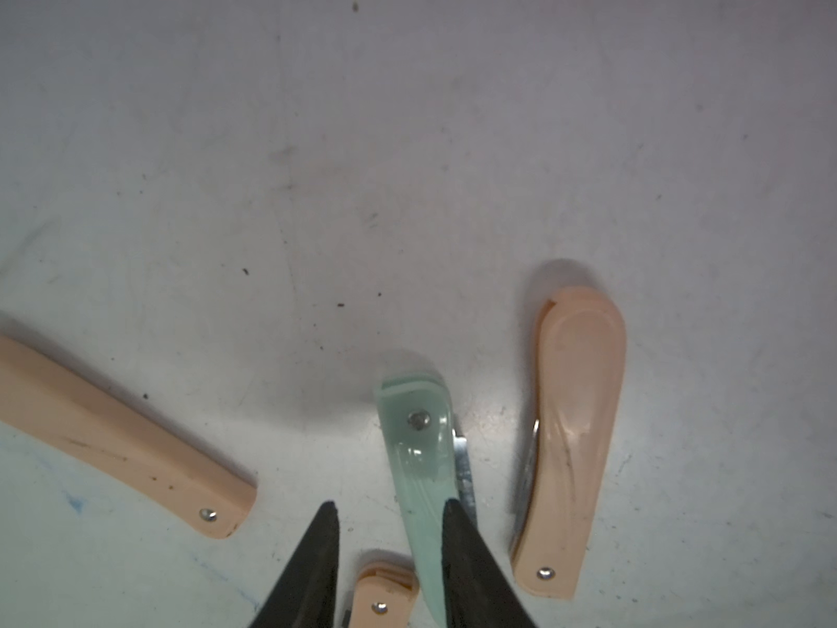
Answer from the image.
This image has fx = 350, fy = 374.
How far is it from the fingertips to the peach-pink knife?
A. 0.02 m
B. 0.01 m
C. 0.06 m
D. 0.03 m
C
